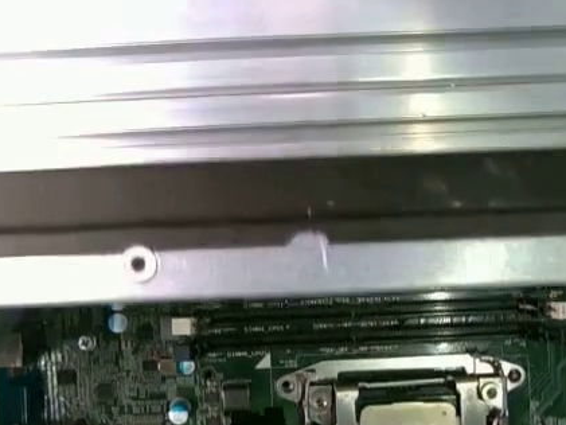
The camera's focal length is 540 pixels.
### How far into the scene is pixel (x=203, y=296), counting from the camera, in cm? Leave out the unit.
7.1

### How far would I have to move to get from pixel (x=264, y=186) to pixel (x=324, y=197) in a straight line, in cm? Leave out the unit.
0.8

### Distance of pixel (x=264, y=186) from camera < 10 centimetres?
yes

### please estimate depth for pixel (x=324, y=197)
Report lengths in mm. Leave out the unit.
71

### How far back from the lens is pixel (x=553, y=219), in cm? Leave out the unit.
7.5

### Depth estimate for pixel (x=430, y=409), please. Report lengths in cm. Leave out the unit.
21.6

